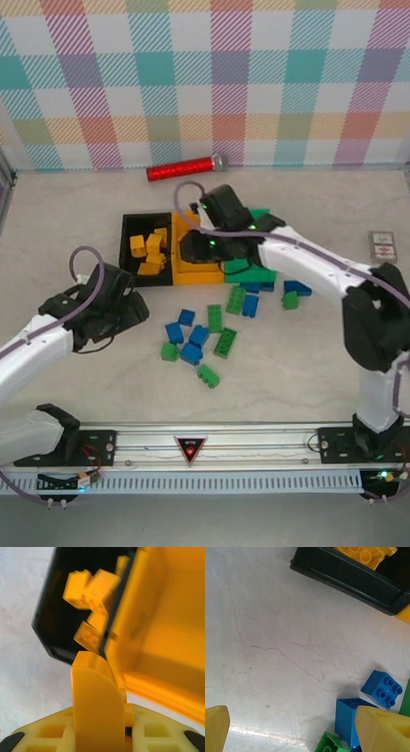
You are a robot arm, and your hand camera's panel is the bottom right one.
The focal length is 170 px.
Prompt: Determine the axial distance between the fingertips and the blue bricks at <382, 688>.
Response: 8.3 cm.

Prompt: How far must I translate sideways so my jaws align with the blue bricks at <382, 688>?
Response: Right 10.2 cm.

